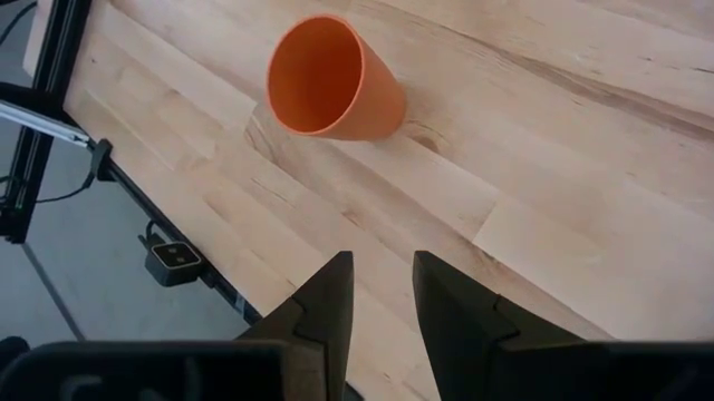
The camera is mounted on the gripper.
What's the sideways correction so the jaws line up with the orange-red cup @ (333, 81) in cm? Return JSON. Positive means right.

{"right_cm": -2.7}

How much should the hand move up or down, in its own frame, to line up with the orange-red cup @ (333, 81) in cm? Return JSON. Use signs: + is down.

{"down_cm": -4.5}

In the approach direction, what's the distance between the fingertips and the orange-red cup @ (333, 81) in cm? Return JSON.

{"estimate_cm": 22.3}

